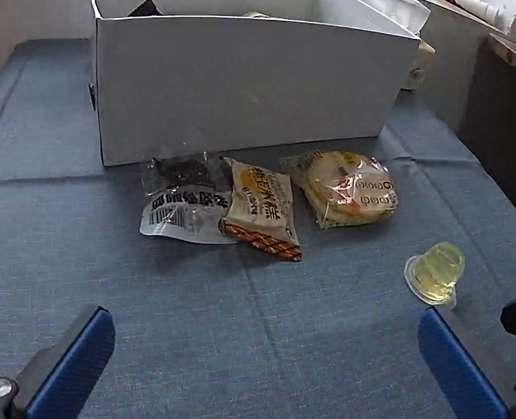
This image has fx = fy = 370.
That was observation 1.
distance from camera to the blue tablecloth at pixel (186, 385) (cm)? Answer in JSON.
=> {"answer_cm": 17.7}
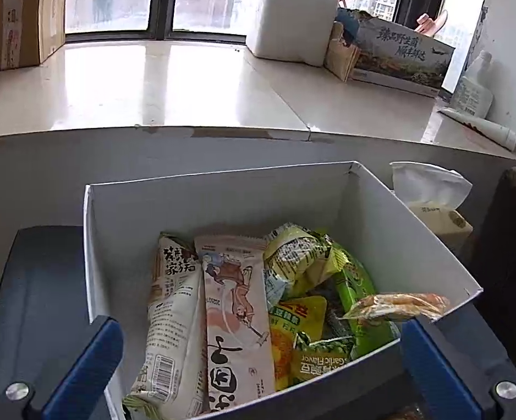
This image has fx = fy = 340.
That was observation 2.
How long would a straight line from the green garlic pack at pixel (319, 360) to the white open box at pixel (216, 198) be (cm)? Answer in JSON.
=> {"answer_cm": 17.9}
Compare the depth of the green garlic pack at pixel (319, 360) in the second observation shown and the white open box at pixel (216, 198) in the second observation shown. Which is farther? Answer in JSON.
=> {"answer": "white open box"}
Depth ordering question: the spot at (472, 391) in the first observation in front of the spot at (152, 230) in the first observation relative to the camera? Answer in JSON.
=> {"answer": true}
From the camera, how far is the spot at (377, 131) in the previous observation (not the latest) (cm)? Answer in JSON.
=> {"answer_cm": 38.0}
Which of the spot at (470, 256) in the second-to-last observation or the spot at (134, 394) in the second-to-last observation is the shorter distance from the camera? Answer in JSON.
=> {"answer": "spot at (134, 394) in the second-to-last observation"}
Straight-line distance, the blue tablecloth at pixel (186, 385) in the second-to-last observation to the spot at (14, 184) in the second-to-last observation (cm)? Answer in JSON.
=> {"answer_cm": 19.8}
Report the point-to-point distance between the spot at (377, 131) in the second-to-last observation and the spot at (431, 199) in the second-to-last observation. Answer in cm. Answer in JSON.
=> {"answer_cm": 10.0}
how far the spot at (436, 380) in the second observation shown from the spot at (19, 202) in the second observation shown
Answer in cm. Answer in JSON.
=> {"answer_cm": 43.7}
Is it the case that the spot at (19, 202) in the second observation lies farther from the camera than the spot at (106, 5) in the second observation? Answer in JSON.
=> {"answer": false}
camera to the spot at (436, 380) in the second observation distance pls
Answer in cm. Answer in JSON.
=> {"answer_cm": 7.8}
